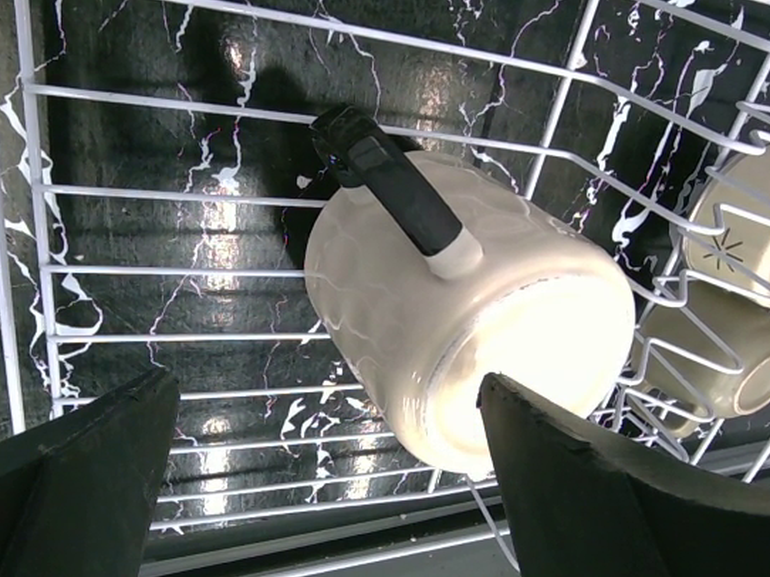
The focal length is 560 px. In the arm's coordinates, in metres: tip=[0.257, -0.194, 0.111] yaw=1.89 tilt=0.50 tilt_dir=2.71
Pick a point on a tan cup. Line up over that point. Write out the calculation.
Tan cup: pixel (745, 326)
Going straight down, the gripper lands at: (248, 241)
Offset right in the image ≈ 0.233 m
Offset up in the image ≈ -0.048 m
Image right, in the arm's axes = (cos(yaw), sin(yaw)) = (cos(1.89), sin(1.89)) = (-0.314, 0.949)
Image up, in the arm's axes = (-sin(yaw), cos(yaw)) = (-0.949, -0.314)
Move = offset right × image right + offset up × image up = 0.233 × (-0.314, 0.949) + (-0.048) × (-0.949, -0.314) = (-0.028, 0.236) m
Target = tip + move = (0.257, -0.194) + (-0.028, 0.236) = (0.229, 0.042) m
Distance to move = √((-0.028)² + 0.236²) = 0.238 m
Lined up to begin with (within 0.02 m)? 0.238 ≥ 0.02, so no
